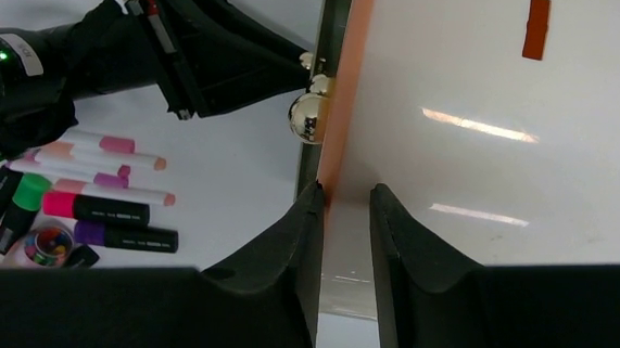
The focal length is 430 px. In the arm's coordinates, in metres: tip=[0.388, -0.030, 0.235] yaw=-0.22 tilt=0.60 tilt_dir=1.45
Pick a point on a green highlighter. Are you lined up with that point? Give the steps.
Green highlighter: at (23, 210)
Spot straight below the gripper: (347, 191)
Offset right in the image ≈ -0.354 m
Offset up in the image ≈ -0.131 m
Image right, in the arm's axes = (cos(yaw), sin(yaw)) = (cos(-0.22), sin(-0.22)) = (0.976, -0.218)
Image up, in the arm's axes = (-sin(yaw), cos(yaw)) = (0.218, 0.976)
Move = offset right * image right + offset up * image up = -0.354 * (0.976, -0.218) + (-0.131) * (0.218, 0.976) = (-0.374, -0.051) m
New position = tip + move = (0.388, -0.030) + (-0.374, -0.051) = (0.014, -0.081) m
Length of the move = sqrt((-0.374)^2 + (-0.051)^2) = 0.377 m
Lined up (within 0.02 m)? 0.377 >= 0.02, so no
